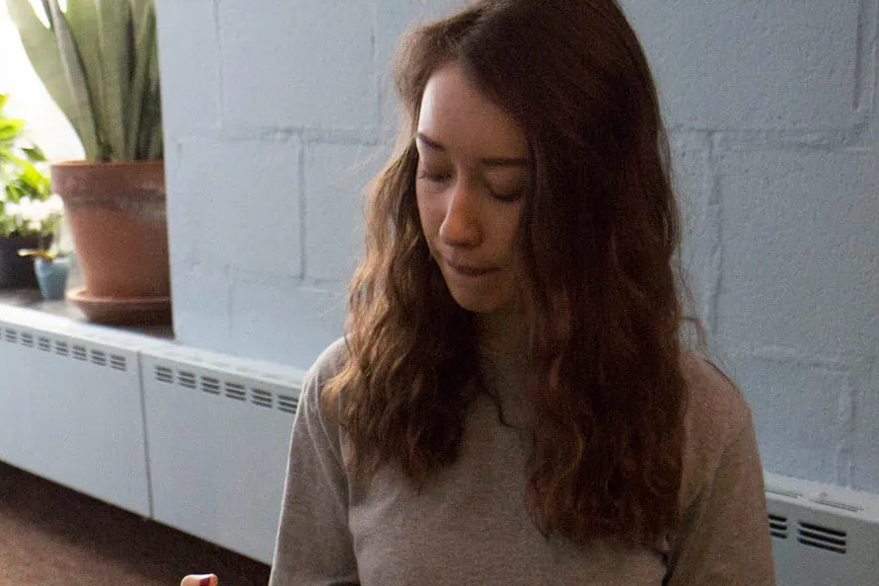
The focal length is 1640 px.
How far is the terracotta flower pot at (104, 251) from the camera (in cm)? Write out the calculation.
Opposite edges: (110, 162), (110, 324)
Actual size ≈ 31.5 cm
Size in pixels = 324 − 162 = 162 px
Distance from the camera = focal length × actual size ÷ size in pixels = 1640 × 31.5 ÷ 162 = 318.9 cm
